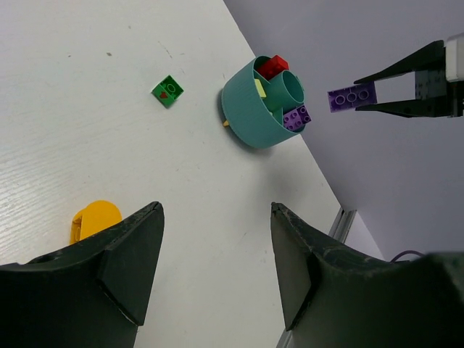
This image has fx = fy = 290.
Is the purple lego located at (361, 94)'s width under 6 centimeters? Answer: yes
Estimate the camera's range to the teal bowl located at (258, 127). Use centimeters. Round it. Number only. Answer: 46
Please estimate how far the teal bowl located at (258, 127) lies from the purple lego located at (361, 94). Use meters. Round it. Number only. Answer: 0.16
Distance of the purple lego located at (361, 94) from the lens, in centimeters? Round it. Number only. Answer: 41
